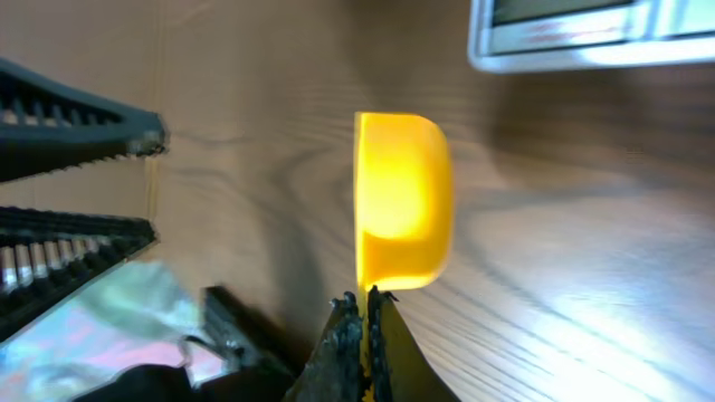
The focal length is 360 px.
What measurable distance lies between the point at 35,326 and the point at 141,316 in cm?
17.6

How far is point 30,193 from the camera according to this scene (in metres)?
0.65

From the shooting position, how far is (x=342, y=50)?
29.5 cm

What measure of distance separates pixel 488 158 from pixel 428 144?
4.13 inches

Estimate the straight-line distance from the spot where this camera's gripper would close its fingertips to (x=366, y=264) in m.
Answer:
0.02

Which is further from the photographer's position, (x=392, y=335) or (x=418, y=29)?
(x=418, y=29)

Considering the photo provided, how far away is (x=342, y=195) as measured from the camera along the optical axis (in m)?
0.29

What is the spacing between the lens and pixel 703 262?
137 mm

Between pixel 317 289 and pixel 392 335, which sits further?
pixel 317 289

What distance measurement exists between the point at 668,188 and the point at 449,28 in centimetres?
14.2

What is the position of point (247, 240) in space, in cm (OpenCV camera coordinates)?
(-12.5, 4.9, 42.5)

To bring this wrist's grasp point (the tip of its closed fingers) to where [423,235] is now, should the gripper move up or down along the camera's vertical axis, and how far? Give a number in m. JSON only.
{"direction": "up", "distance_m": 0.025}

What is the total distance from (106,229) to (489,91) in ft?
0.69

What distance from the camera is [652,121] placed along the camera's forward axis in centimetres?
14.7

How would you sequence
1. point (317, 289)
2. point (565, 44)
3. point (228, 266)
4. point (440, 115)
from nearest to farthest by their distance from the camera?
point (565, 44)
point (440, 115)
point (317, 289)
point (228, 266)

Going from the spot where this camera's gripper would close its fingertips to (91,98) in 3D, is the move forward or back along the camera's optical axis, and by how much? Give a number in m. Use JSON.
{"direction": "forward", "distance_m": 0.032}

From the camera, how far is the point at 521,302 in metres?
0.19

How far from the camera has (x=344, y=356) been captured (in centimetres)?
7.0

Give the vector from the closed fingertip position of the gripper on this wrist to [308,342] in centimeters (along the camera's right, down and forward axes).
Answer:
(-4.1, 9.7, 23.9)

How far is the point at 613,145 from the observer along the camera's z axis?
0.515 ft

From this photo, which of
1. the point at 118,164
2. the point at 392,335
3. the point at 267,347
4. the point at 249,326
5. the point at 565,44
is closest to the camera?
the point at 392,335

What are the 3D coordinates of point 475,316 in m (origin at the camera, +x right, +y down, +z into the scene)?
(0.070, 0.067, 0.207)

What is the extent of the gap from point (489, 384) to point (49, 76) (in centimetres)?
79.0

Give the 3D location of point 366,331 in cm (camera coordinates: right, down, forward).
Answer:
(0.3, 2.9, 7.9)

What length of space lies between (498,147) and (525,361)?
113mm

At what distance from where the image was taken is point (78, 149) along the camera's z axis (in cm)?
11.1

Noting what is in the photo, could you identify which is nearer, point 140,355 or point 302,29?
point 302,29
